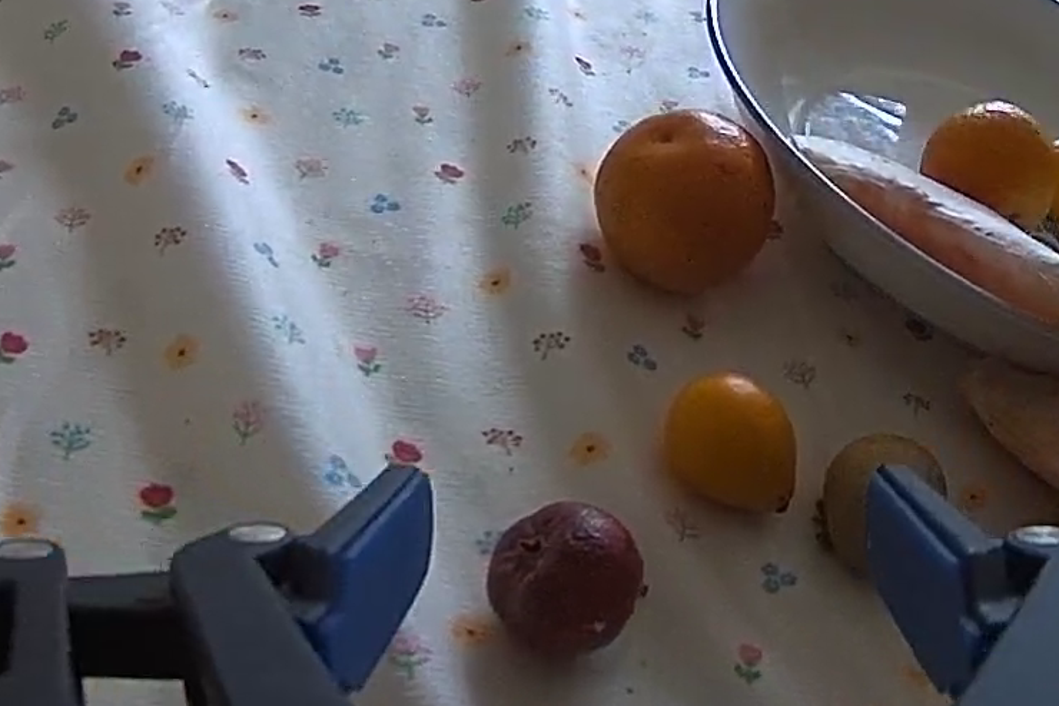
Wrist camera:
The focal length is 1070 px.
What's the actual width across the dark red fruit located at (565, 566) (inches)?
around 1.0in

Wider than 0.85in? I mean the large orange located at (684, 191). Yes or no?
yes

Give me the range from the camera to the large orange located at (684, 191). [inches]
around 9.2in

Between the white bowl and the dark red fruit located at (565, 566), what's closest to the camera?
the dark red fruit

